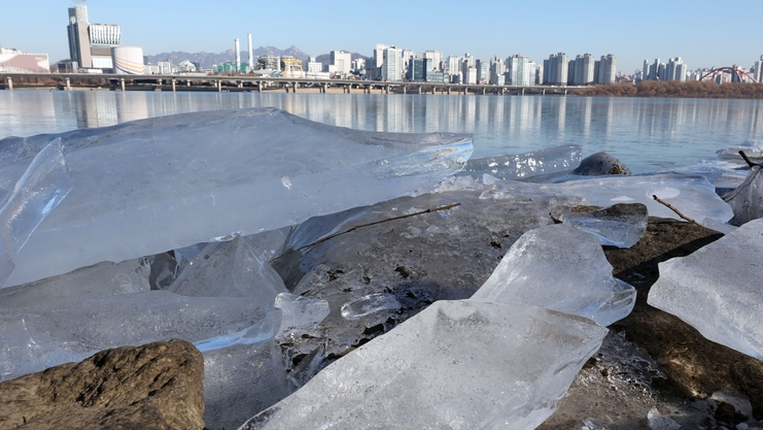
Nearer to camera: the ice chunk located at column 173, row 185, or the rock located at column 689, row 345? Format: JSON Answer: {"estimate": "rock"}
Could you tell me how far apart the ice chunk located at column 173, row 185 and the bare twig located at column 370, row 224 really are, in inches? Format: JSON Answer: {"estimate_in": 11.7}
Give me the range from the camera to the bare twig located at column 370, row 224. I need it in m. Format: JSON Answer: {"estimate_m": 0.918}
